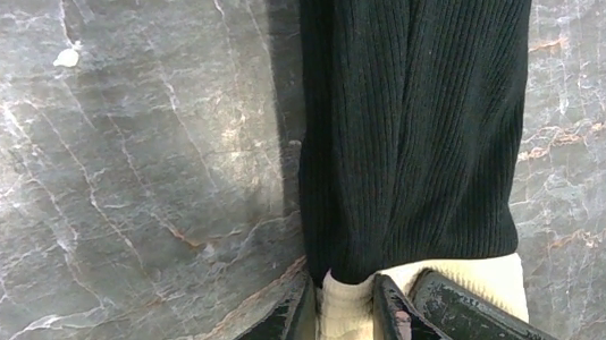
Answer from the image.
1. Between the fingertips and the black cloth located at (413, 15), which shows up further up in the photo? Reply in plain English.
The black cloth located at (413, 15) is further up in the photo.
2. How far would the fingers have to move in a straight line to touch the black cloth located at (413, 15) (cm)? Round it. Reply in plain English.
8 centimeters.
